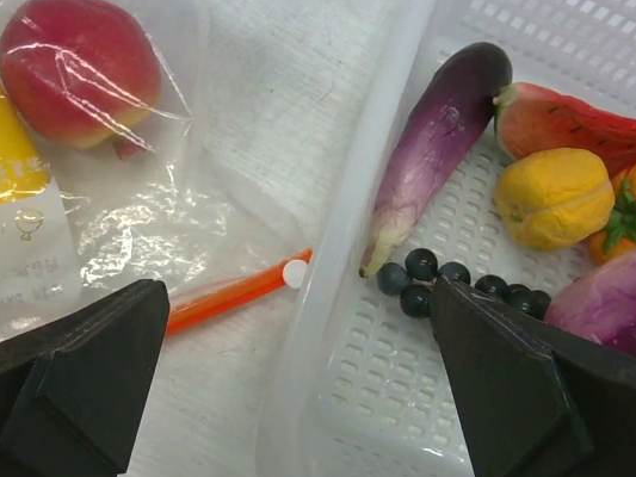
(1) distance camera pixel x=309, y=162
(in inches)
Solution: around 11.5 inches
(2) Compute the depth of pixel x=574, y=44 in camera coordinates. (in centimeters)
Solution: around 32.4 centimeters
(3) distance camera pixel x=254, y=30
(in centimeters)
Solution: around 30.8 centimeters
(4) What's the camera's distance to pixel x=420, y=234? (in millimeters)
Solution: around 293 millimeters
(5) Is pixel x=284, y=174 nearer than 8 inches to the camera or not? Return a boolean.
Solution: false
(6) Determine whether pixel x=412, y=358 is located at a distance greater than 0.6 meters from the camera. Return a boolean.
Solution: false
